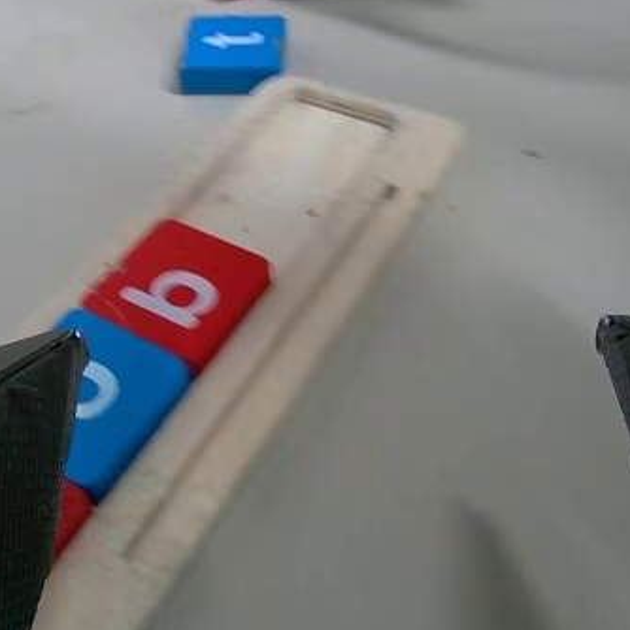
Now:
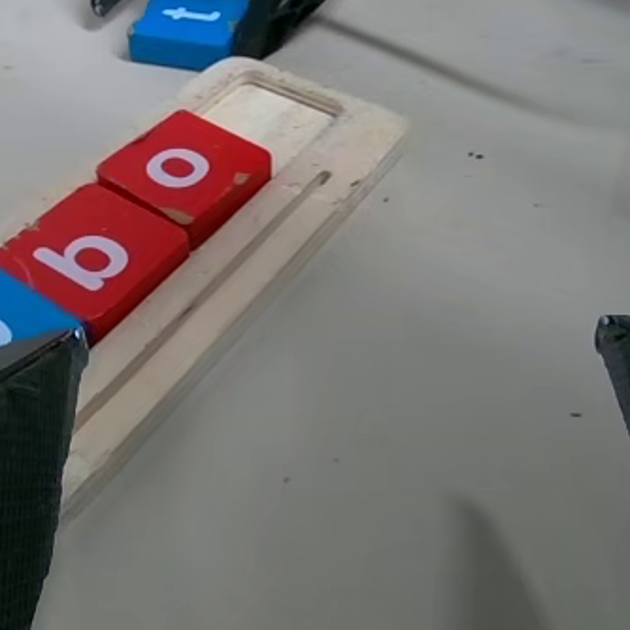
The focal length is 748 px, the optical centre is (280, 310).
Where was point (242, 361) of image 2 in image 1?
[340, 383]
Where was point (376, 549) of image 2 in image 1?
[503, 558]
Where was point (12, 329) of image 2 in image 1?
[117, 375]
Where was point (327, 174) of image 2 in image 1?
[391, 187]
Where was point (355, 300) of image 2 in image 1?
[439, 312]
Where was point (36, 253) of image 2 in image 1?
[125, 294]
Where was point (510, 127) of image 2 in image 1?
[559, 121]
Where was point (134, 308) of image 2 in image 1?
[228, 340]
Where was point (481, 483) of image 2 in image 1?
[594, 483]
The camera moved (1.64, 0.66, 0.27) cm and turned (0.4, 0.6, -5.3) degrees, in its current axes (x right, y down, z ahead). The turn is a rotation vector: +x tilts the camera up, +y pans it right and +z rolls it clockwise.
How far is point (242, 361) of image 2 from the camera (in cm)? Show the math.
In image 1: (340, 383)
Lens distortion: small
With the camera's turn undone = (340, 383) rotated by (-0.4, -0.6, 5.3) degrees = (325, 393)
Disparity in x = 325 − 242 = 83 px
Pixels from centre = 325 − 280 = 45 px
Depth = (focal length × move right − pixels from centre × move ahead) / disparity = (748 × 1.64 − 45 × 0.27) / 83 = (1226.72 − 12.15) / 83 = 1214.57 / 83 = 14.6 cm
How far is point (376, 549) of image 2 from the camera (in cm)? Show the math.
In image 1: (503, 558)
Lens distortion: small
With the camera's turn undone = (503, 558) rotated by (-0.4, -0.6, 5.3) degrees = (471, 582)
Disparity in x = 471 − 376 = 95 px
Pixels from centre = 471 − 280 = 191 px
Depth = (focal length × move right − pixels from centre × move ahead) / disparity = (748 × 1.64 − 191 × 0.27) / 95 = (1226.72 − 51.57) / 95 = 1175.15 / 95 = 12.4 cm
